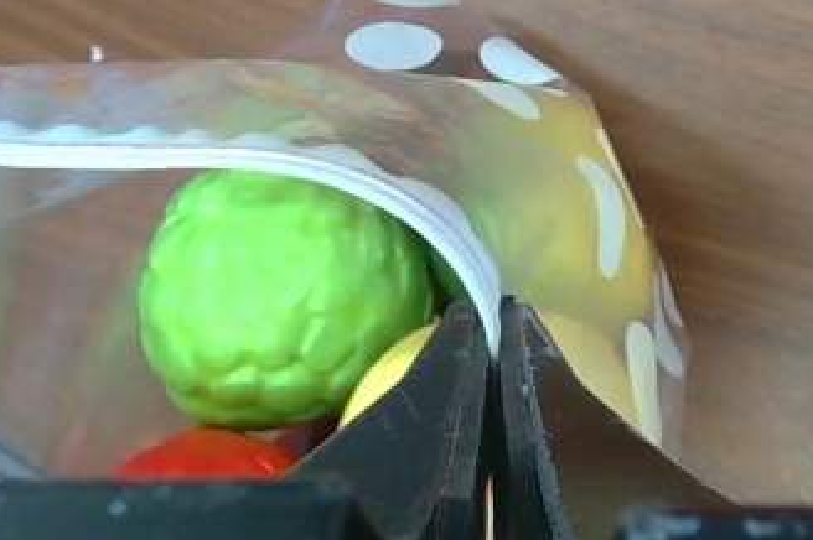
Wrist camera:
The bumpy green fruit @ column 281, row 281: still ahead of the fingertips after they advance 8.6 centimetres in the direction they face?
No
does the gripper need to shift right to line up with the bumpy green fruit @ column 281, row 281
No
